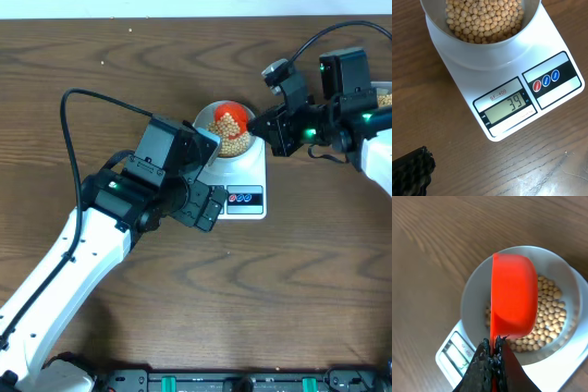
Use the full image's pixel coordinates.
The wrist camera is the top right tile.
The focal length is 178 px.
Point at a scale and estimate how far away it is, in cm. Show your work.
Position in the image: (556, 40)
Edge pixels: (451, 75), (550, 19)
Size in pixels = √((550 − 451)² + (75 − 19)²) = 114 px
Physical size ≈ 15.1 cm
Distance = focal length × physical size ÷ size in pixels = 178 × 15.1 ÷ 114 = 23.6 cm
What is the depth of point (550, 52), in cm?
23.6
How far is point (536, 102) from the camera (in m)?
0.235
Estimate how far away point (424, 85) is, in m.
0.240
